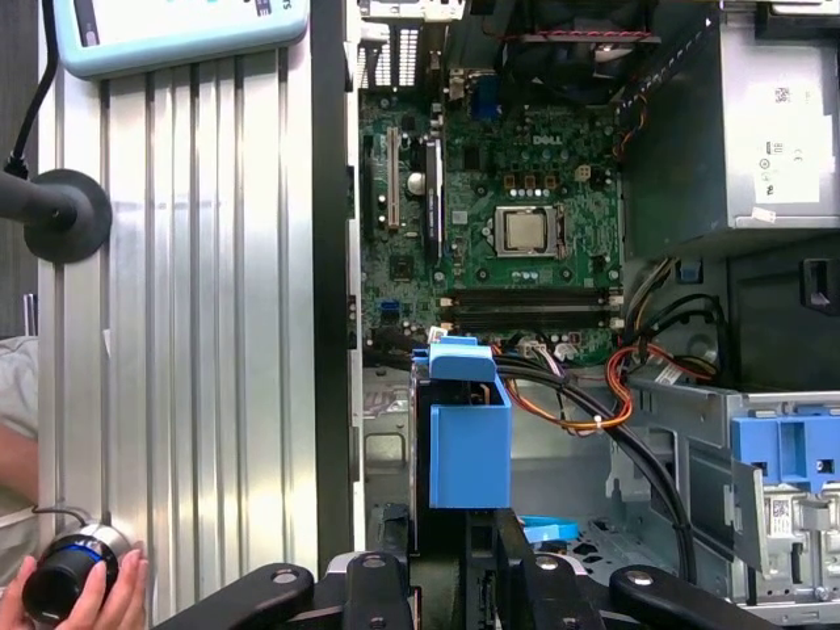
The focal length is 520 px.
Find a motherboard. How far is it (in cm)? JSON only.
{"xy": [491, 230], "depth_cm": 45.9}
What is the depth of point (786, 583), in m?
0.318
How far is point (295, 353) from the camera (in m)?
0.461
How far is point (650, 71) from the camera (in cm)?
41.7
